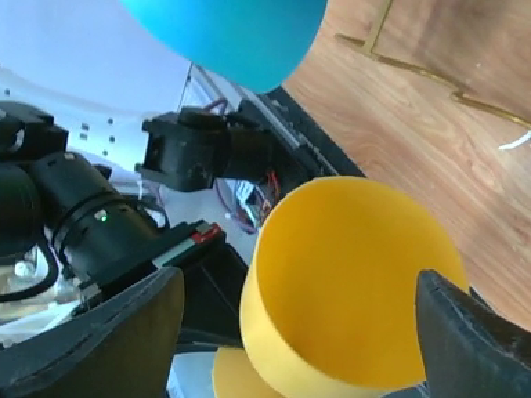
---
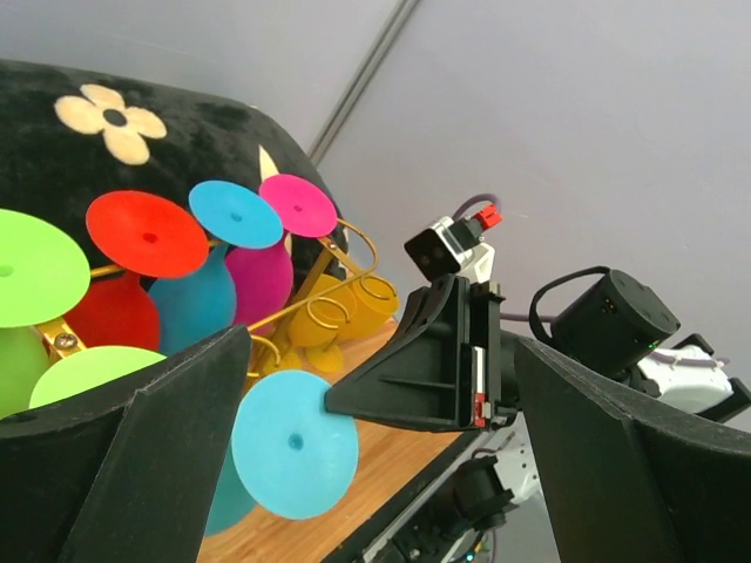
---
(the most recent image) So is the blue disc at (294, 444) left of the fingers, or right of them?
Left
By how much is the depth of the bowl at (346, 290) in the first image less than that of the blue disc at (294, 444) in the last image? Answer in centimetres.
4 cm
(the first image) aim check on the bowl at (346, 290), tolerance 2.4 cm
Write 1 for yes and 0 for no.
0
